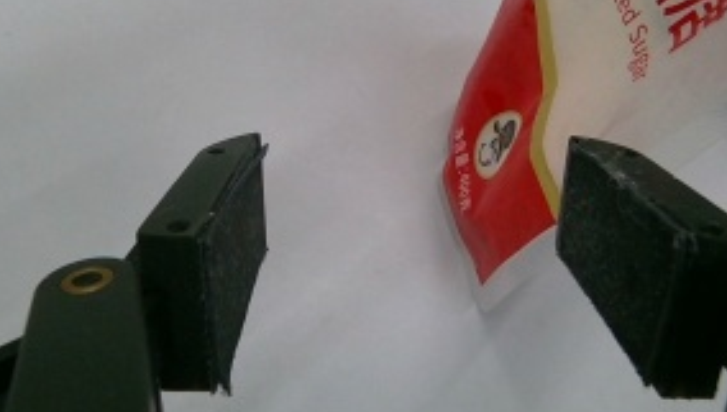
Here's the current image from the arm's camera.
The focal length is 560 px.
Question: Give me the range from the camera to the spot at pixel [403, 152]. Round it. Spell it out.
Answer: Twenty-one centimetres

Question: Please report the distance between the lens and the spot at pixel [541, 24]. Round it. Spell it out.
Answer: Sixteen centimetres

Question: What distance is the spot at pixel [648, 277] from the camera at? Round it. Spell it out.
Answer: Eight centimetres

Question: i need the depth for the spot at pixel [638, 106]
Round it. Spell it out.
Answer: Twelve centimetres

